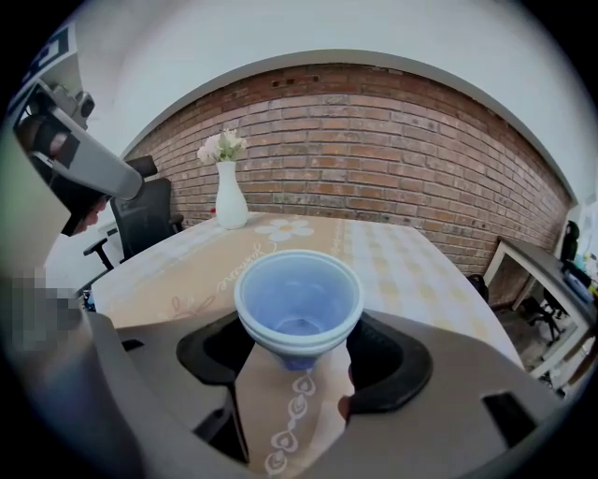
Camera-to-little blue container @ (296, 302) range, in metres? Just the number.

0.109

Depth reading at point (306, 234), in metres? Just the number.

0.394

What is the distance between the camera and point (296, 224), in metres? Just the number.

0.470

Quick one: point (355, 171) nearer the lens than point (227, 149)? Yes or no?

No

